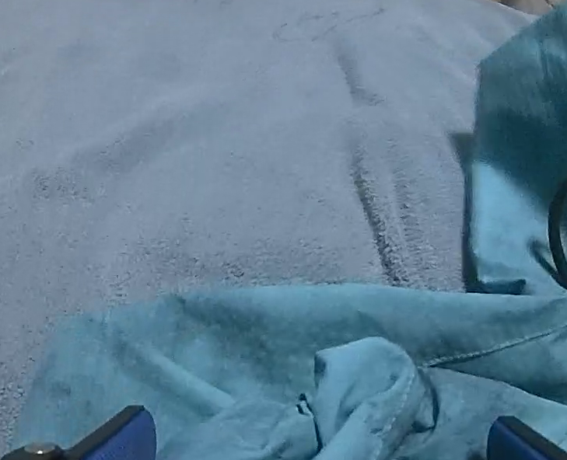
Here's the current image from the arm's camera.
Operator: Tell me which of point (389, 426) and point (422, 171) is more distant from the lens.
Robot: point (422, 171)
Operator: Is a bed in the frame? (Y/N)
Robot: Y
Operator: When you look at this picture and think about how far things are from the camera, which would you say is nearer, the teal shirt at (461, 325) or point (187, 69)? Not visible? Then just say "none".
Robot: teal shirt at (461, 325)
